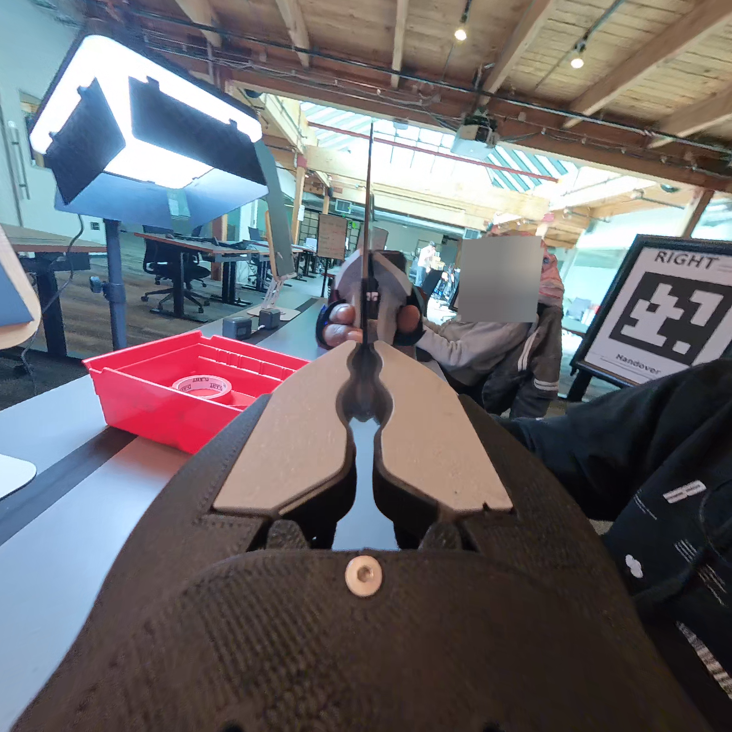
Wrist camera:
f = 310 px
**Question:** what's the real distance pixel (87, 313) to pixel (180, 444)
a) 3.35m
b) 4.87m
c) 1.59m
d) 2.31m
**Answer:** a) 3.35m

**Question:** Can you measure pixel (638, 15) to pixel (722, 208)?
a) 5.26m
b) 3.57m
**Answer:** b) 3.57m

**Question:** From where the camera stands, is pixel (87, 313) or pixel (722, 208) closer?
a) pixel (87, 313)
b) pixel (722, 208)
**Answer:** a) pixel (87, 313)

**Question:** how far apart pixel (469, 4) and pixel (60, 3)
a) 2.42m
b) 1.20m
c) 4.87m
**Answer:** c) 4.87m

